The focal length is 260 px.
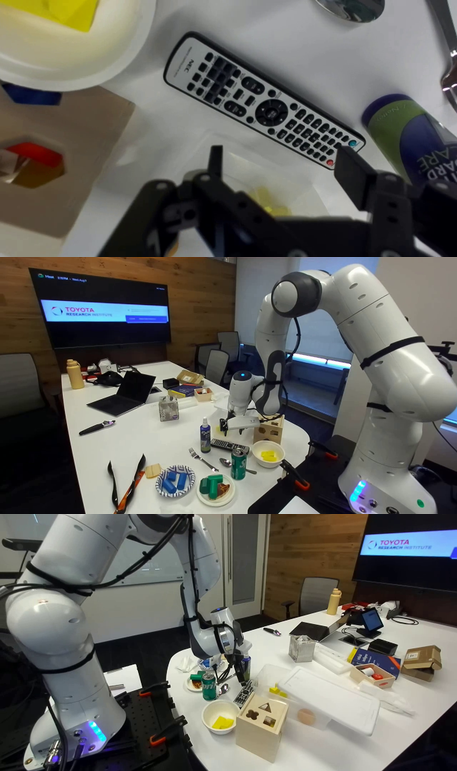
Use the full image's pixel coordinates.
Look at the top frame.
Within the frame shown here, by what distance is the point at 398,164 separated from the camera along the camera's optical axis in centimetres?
21.8

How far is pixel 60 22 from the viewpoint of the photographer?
186 millimetres

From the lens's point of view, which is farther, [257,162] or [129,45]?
[257,162]

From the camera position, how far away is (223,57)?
210mm

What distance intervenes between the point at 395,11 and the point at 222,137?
191mm

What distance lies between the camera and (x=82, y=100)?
0.22 m

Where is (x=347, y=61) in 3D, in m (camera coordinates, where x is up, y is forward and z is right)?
(0.061, 0.236, 0.106)

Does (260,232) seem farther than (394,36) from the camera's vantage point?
No

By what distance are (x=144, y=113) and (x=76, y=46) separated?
3.41 inches

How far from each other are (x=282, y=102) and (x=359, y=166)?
113 mm

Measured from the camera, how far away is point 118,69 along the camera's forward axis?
6.55 inches

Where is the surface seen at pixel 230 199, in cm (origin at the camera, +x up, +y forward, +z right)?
(-2.6, 9.7, 0.0)

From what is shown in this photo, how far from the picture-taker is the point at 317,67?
0.24 meters

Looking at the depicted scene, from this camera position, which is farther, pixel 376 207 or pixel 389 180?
pixel 389 180

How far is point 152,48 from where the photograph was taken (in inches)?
8.85

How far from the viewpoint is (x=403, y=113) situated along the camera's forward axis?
0.766 feet

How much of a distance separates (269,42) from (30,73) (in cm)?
17.9

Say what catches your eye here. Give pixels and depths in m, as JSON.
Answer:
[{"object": "remote", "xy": [253, 101], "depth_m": 0.234}]
